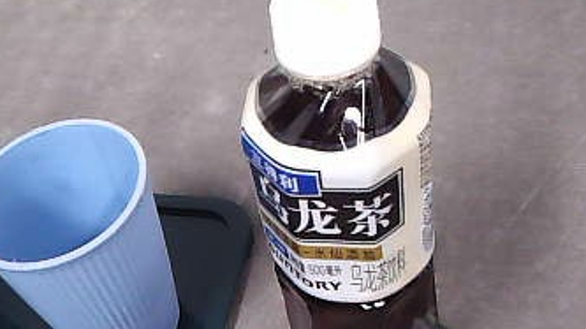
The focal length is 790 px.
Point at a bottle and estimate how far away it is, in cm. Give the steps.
Location: (338, 116)
Edge pixels: (257, 196), (431, 192)
Span in the image = sqrt((431 - 257)**2 + (196 - 192)**2) = 174 px
True span ~ 5.6 cm
Depth = focal length * true span / span in the image = 790 * 5.6 / 174 = 25.4 cm
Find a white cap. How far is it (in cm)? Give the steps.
Location: (326, 9)
Edge pixels: (273, 30), (378, 17)
Span in the image = sqrt((378 - 273)**2 + (30 - 17)**2) = 106 px
True span ~ 2.9 cm
Depth = focal length * true span / span in the image = 790 * 2.9 / 106 = 21.6 cm
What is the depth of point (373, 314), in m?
0.287
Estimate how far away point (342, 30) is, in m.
0.220
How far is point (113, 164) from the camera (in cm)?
36.3
